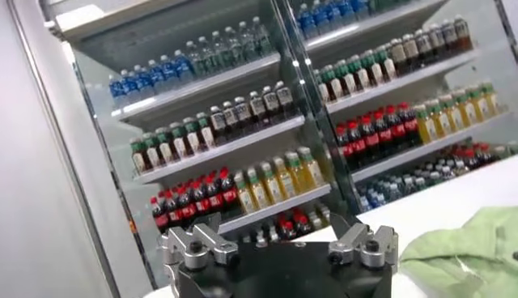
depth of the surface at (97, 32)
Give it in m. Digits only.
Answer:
1.17
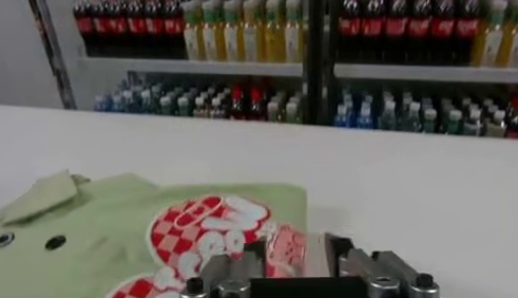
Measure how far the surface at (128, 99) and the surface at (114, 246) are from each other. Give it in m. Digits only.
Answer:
1.22
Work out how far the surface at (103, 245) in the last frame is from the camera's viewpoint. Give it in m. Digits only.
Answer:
0.32
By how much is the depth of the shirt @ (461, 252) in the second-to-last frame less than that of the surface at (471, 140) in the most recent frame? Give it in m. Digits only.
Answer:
0.09
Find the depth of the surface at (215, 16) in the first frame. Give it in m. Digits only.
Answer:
1.37
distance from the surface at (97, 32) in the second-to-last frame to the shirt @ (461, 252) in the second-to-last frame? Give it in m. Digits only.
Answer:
1.45
